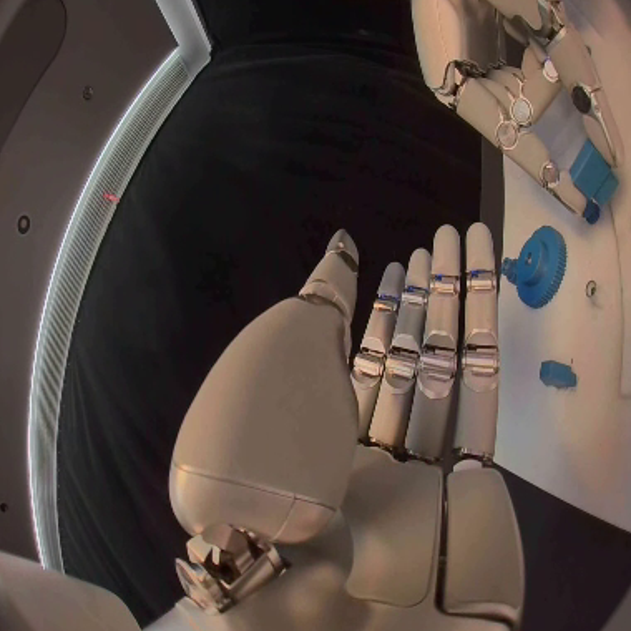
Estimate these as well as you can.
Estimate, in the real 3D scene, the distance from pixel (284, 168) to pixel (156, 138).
Around 0.883 metres
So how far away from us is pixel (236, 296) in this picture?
Around 0.625 metres
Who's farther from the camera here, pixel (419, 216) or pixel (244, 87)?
Pixel (244, 87)
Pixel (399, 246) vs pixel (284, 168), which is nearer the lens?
Pixel (399, 246)
